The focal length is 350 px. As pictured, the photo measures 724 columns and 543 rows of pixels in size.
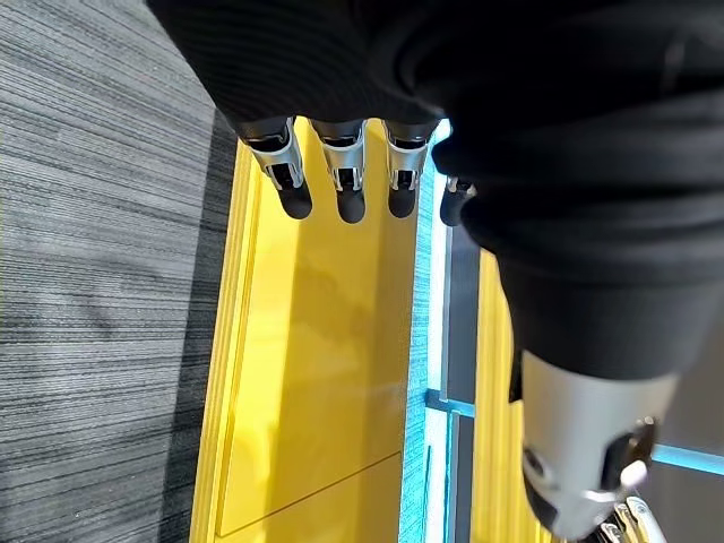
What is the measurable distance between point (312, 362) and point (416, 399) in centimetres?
58.1

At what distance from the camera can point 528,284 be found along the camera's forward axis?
61mm

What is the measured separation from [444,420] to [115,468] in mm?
828

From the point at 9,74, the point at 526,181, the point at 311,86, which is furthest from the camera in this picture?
the point at 9,74

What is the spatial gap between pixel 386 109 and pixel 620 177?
56 millimetres

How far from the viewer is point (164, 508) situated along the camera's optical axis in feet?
1.623

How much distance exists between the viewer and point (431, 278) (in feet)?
3.568

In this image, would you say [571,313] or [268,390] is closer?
[571,313]

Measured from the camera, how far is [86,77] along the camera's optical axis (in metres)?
0.438

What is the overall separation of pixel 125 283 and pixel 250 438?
10.37 inches

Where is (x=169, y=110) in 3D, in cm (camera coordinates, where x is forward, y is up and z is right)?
(51.9, 26.5, -29.3)

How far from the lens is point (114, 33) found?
464 mm

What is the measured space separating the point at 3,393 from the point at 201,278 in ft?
0.831

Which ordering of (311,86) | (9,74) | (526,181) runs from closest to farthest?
(526,181) → (311,86) → (9,74)

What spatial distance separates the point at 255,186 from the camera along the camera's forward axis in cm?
40.4

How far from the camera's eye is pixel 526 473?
8.3cm

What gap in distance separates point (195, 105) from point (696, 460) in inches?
45.43

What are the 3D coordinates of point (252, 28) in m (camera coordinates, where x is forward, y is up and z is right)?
(0.063, 0.046, -0.021)

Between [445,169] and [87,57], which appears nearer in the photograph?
[445,169]

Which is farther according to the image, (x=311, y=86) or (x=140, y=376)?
(x=140, y=376)

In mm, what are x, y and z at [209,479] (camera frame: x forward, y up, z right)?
(380, -200, -171)

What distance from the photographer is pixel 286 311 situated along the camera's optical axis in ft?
1.490

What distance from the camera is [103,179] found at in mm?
451
